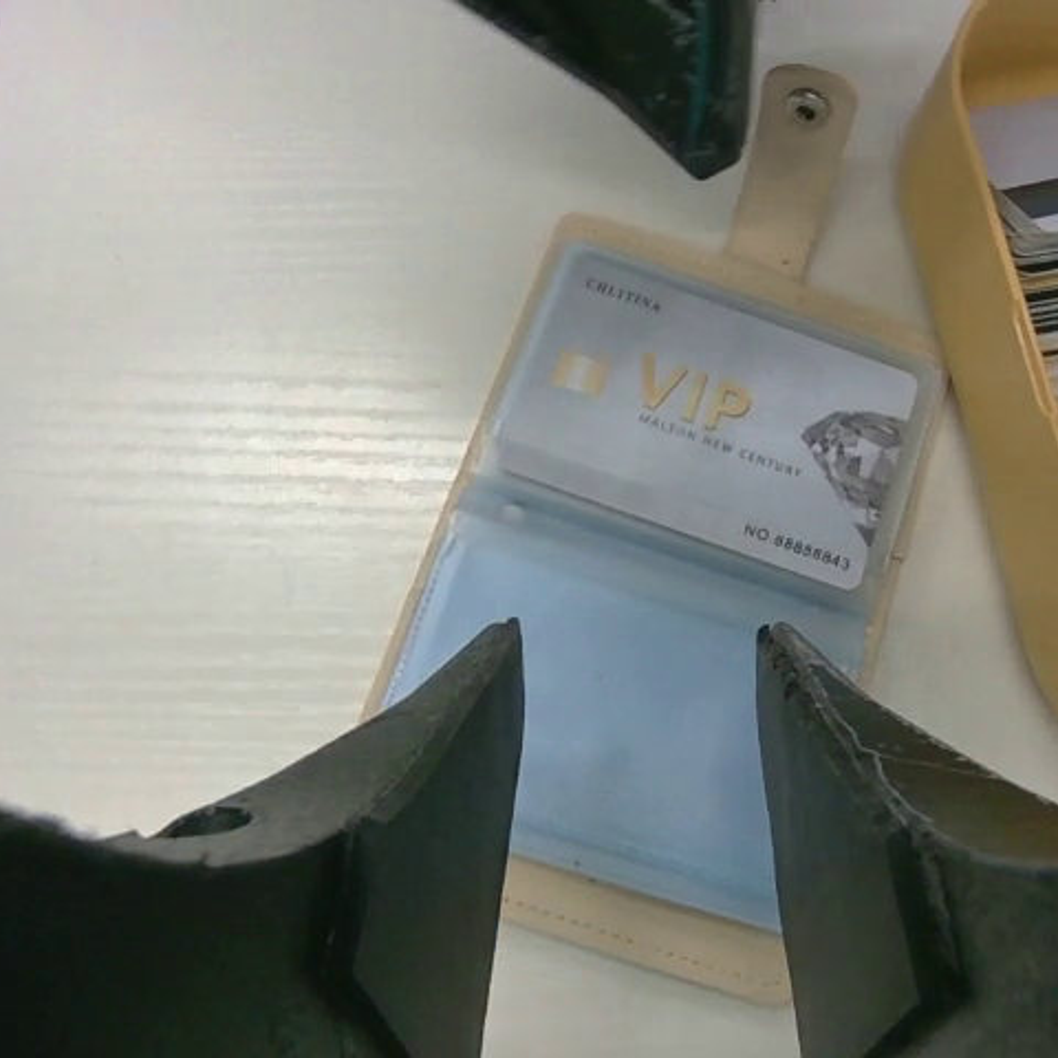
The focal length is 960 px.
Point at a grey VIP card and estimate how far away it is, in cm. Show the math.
Pixel: (702, 413)
Edge pixels: (524, 349), (908, 485)
Apparent span = √((908 − 524)² + (485 − 349)²) = 407 px
Physical span ≈ 9.4 cm
Distance = focal length × physical span ÷ apparent span = 960 × 9.4 ÷ 407 = 22.2 cm
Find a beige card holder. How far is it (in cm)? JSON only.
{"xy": [682, 942], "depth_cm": 20.0}
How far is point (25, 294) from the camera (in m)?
0.220
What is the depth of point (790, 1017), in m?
0.199
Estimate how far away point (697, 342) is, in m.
0.222
